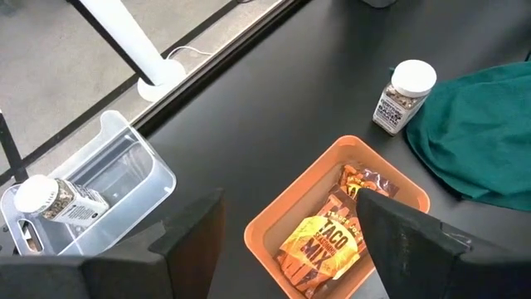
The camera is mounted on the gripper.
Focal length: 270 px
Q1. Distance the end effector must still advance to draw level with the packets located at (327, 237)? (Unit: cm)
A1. 17.4 centimetres ahead.

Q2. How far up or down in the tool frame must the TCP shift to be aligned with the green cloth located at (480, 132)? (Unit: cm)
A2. It's 3.9 centimetres down.

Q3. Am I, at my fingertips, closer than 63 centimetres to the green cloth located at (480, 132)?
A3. yes

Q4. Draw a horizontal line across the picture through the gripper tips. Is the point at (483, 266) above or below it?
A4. The point at (483, 266) appears below the gripper tips in the picture.

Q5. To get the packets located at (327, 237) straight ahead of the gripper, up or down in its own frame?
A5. Move down.

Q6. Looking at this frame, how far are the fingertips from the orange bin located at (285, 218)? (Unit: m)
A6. I estimate 0.261 metres.

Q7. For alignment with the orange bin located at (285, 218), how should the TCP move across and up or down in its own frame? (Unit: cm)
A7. It's 1.3 centimetres right and 15.1 centimetres down.

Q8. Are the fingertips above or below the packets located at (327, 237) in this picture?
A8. The fingertips appear above the packets located at (327, 237) in the picture.

